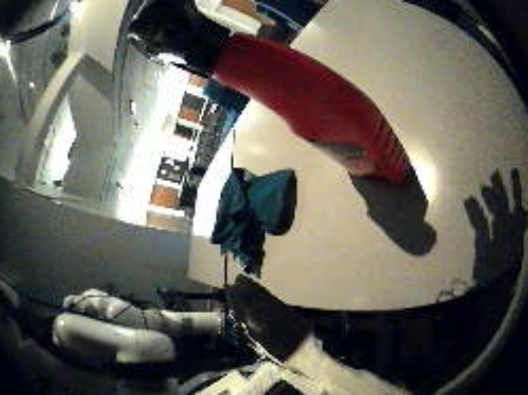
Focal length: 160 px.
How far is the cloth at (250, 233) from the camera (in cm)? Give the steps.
Actual span ≈ 23.0 cm
Edge pixels: (243, 265), (264, 176)
Span in pixels = √((264 - 243)² + (265 - 176)²) = 91 px
Depth = focal length · actual span / span in pixels = 160 · 23.0 / 91 = 40.4 cm
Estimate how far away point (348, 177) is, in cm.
22.5
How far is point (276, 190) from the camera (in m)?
0.34
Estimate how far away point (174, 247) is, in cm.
211.0
